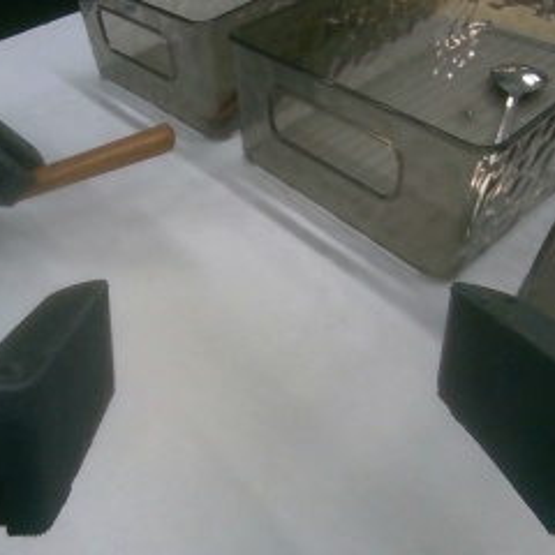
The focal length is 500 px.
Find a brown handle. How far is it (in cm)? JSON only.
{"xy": [146, 144], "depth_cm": 24.4}
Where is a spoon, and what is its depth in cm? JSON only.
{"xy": [519, 77], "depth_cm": 33.4}
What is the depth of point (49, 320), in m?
0.082
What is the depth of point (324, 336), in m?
0.225
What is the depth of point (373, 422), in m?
0.197
